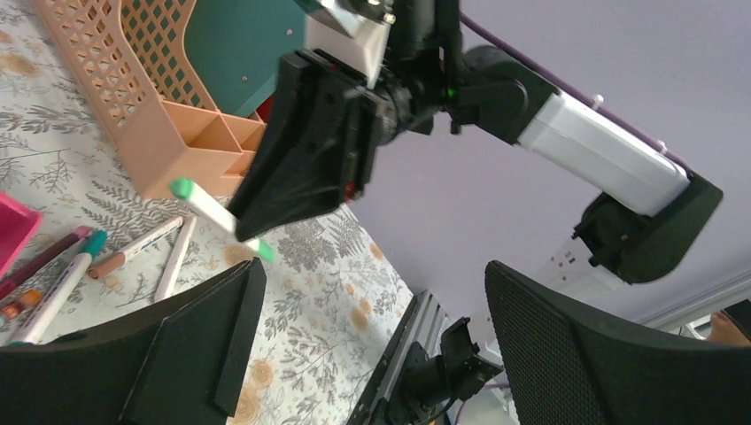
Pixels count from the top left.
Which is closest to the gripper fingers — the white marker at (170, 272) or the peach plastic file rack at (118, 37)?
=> The white marker.
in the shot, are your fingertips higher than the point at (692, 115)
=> No.
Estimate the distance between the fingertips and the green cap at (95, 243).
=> Roughly 30.7 centimeters.
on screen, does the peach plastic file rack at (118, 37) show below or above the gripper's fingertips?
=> Above.
